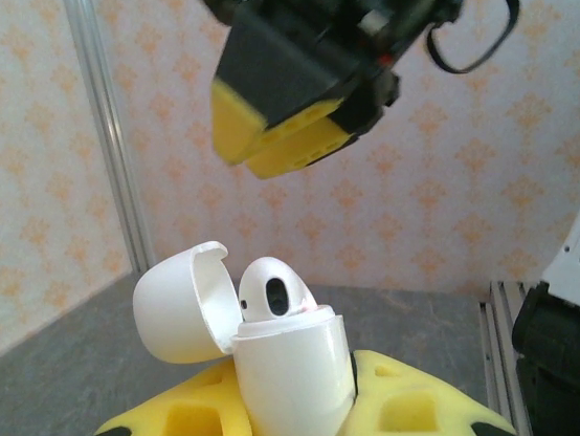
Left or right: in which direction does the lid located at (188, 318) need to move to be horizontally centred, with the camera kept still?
Right.
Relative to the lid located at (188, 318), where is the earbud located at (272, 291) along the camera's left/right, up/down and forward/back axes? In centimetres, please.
Right by 1.3 centimetres, up by 0.3 centimetres, forward by 0.6 centimetres.
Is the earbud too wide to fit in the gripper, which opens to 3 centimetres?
No.
